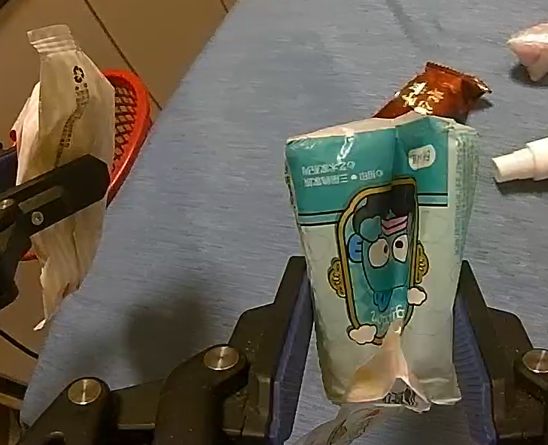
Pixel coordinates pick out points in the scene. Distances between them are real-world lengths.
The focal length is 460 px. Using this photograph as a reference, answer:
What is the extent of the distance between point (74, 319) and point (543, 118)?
0.34 m

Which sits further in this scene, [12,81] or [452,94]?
[12,81]

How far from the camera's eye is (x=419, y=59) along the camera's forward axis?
0.30m

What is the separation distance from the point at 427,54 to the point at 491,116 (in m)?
0.07

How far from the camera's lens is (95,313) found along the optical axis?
29.4 cm

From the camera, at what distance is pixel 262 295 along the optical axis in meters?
0.26

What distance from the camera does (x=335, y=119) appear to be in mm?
301

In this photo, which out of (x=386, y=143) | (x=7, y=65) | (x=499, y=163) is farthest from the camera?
(x=7, y=65)

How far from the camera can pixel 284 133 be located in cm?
31.1

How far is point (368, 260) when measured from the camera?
105 mm

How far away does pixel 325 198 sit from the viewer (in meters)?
0.10

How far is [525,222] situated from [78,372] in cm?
28.8

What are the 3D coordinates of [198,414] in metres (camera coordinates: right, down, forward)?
(-0.014, 0.033, 0.074)

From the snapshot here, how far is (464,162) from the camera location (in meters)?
0.10

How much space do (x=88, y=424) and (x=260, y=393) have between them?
0.106ft

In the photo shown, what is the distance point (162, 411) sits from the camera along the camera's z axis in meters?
0.07

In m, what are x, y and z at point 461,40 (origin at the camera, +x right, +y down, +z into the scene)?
(0.134, -0.132, 0.298)

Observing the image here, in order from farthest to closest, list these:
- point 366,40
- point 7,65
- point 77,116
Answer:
point 7,65 → point 366,40 → point 77,116

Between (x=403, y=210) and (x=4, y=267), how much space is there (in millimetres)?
116

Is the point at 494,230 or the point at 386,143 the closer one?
the point at 386,143

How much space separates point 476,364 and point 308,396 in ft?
0.50

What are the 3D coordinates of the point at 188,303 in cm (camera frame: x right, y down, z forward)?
(-5.2, 4.9, 27.3)

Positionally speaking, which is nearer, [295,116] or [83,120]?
[83,120]
